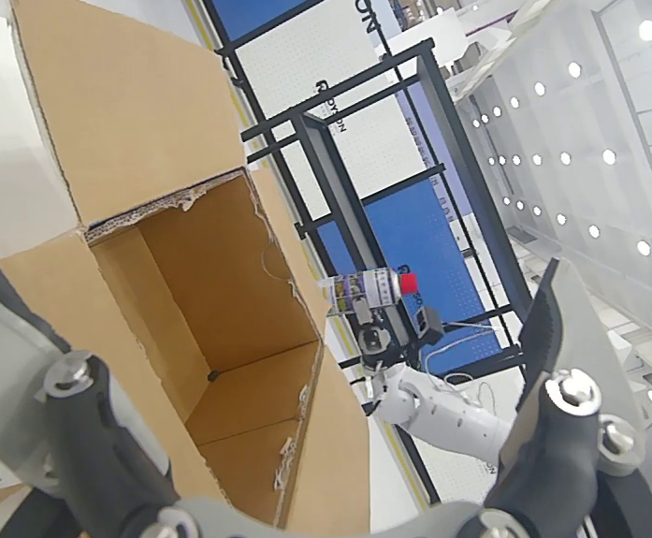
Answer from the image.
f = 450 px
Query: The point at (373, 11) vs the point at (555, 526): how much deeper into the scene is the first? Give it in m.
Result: 2.87m
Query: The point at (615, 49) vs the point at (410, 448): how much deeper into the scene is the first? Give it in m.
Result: 1.25m
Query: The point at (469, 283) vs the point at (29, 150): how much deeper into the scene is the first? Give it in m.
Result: 2.82m
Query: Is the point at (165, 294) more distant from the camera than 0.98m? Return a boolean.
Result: False
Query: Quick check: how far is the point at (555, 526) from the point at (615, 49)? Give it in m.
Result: 5.93m
